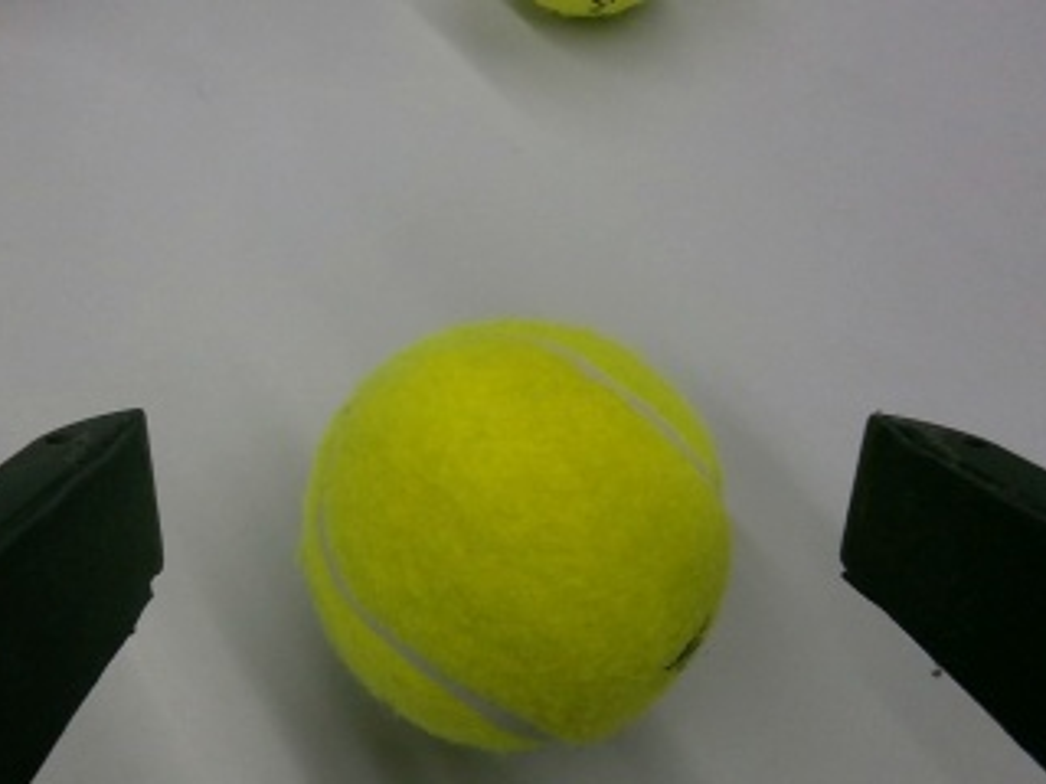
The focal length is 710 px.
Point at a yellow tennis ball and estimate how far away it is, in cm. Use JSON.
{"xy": [514, 527], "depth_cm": 8.5}
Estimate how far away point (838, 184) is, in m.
0.20
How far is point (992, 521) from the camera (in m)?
0.07
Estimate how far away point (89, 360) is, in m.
0.16
